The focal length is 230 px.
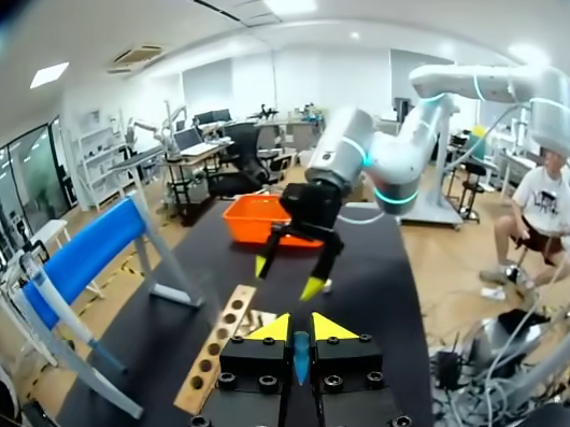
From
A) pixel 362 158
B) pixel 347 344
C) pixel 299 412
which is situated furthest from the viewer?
pixel 362 158

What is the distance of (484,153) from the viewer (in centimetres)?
164.4

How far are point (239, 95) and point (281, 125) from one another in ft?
6.640

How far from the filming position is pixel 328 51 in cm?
399.6

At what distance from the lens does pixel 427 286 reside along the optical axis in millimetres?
1334

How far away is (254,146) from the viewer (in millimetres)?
2045

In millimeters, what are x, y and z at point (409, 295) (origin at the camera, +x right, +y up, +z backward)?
(274, -178, -429)

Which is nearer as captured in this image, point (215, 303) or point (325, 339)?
point (325, 339)

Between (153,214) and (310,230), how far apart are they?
2.966 m

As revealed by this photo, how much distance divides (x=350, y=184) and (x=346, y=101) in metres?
4.904

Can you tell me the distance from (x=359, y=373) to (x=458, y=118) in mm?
5962

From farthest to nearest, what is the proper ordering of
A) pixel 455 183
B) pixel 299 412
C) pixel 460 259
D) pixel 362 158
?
pixel 455 183, pixel 460 259, pixel 362 158, pixel 299 412

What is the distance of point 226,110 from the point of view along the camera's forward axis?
5119 millimetres

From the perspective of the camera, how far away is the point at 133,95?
380.1cm

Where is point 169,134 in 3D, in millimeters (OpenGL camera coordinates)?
(-1540, 1062, -2640)

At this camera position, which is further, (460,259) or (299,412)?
(460,259)

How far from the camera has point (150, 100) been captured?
4288 millimetres

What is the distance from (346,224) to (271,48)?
518.7cm

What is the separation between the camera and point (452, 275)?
4.498 feet

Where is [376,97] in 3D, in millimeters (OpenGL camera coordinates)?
(1960, 2602, -4277)

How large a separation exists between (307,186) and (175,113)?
3.424 meters

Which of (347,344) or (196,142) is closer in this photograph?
(347,344)

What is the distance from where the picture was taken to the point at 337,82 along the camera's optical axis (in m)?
4.316
